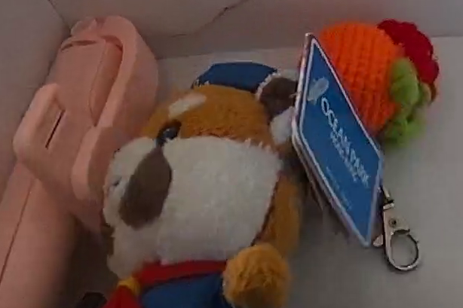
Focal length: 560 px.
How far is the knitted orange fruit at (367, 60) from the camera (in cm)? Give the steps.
Real size ≈ 3.4 cm
Opposite edges: (347, 22), (395, 111)
Size in pixels = √((395 − 347)² + (111 − 22)²) = 101 px
Depth = focal length × real size / size in pixels = 560 × 3.4 / 101 = 18.9 cm
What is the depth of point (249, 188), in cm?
12.2
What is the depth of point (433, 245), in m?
0.181
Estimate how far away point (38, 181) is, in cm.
16.7
